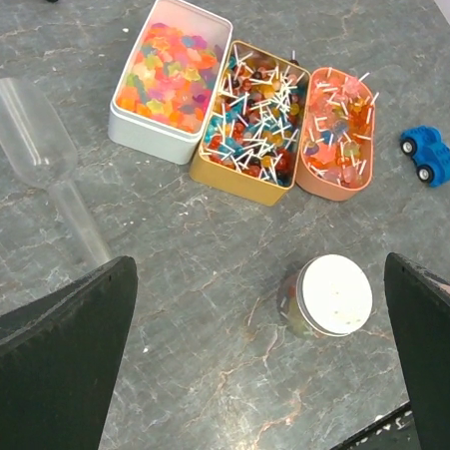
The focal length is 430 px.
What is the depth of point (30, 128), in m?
0.424
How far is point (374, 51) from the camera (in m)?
0.728
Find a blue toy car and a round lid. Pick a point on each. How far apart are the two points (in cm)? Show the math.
Blue toy car: at (438, 168), depth ≈ 62.1 cm
Round lid: at (335, 282), depth ≈ 44.4 cm
Offset across the image ≈ 22.4 cm
Depth offset = 62.1 − 44.4 = 17.7 cm
Total distance = √(offset across the image² + depth offset²) = √(22.4² + 17.7²) = 28.5 cm
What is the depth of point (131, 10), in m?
0.572
